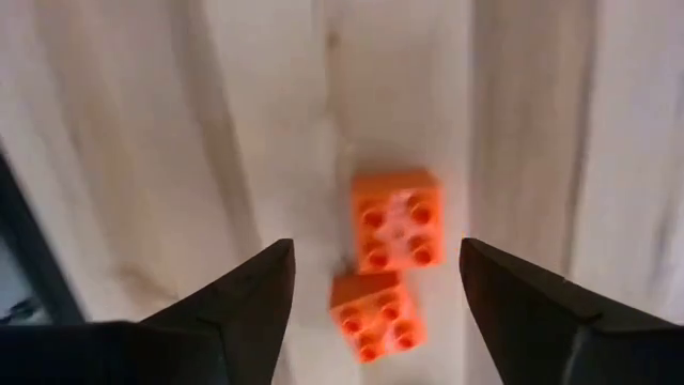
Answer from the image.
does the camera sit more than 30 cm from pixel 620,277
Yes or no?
no
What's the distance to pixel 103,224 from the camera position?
I'd estimate 14.8 cm.
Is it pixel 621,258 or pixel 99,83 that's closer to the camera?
That would be pixel 99,83.
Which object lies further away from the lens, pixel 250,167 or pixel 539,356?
The farther one is pixel 250,167.
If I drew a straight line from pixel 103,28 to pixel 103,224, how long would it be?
Somewhere around 7.9 cm.
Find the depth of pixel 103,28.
11.9 cm or so.
